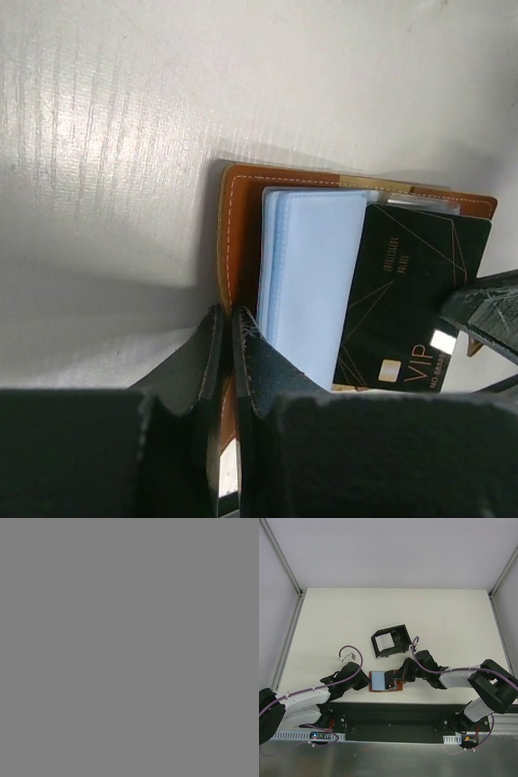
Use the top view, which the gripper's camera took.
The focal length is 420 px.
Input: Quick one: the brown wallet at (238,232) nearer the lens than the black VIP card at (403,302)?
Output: Yes
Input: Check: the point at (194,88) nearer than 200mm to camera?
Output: Yes
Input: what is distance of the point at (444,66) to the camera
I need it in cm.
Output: I'd estimate 19.6cm.
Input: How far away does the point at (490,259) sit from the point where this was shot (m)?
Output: The point at (490,259) sits about 0.292m away.
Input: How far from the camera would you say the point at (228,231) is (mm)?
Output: The point at (228,231) sits about 138mm away.
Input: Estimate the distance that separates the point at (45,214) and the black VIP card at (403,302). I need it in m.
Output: roughly 0.142m
